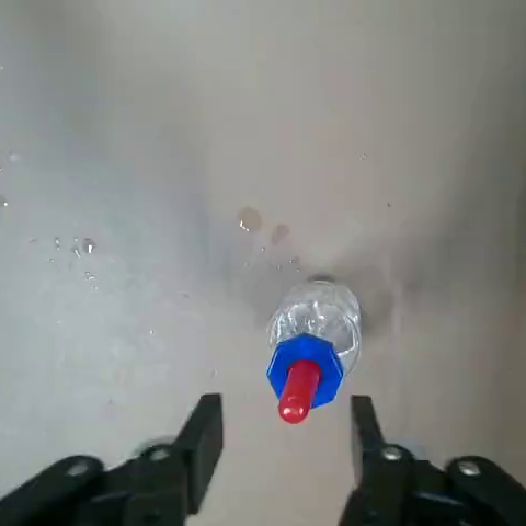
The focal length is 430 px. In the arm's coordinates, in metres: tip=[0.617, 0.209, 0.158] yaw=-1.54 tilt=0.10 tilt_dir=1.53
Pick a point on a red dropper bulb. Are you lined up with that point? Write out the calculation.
Red dropper bulb: pixel (304, 373)
Spot straight below the gripper: (300, 380)
Offset right in the image ≈ 0.001 m
Offset up in the image ≈ 0.001 m
Image right, in the arm's axes = (cos(yaw), sin(yaw)) = (cos(-1.54), sin(-1.54)) = (0.031, -1.000)
Image up, in the arm's axes = (-sin(yaw), cos(yaw)) = (1.000, 0.031)
Move = offset right × image right + offset up × image up = 0.001 × (0.031, -1.000) + 0.001 × (1.000, 0.031) = (0.001, -0.001) m
Goal = tip + move = (0.617, 0.209) + (0.001, -0.001) = (0.618, 0.208) m
Distance to move = √(0.001² + (-0.001)²) = 0.001 m
Lined up (within 0.02 m)? 0.001 < 0.02, so yes
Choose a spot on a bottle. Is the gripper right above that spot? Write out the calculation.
Bottle: pixel (316, 322)
Spot straight below the gripper: (300, 380)
Offset right in the image ≈ 0.002 m
Offset up in the image ≈ 0.014 m
Image right, in the arm's axes = (cos(yaw), sin(yaw)) = (cos(-1.54), sin(-1.54)) = (0.031, -1.000)
Image up, in the arm's axes = (-sin(yaw), cos(yaw)) = (1.000, 0.031)
Move = offset right × image right + offset up × image up = 0.002 × (0.031, -1.000) + 0.014 × (1.000, 0.031) = (0.014, -0.002) m
Goal = tip + move = (0.617, 0.209) + (0.014, -0.002) = (0.631, 0.207) m
Distance to move = √(0.014² + (-0.002)²) = 0.014 m
Lined up (within 0.02 m)? 0.014 < 0.02, so yes
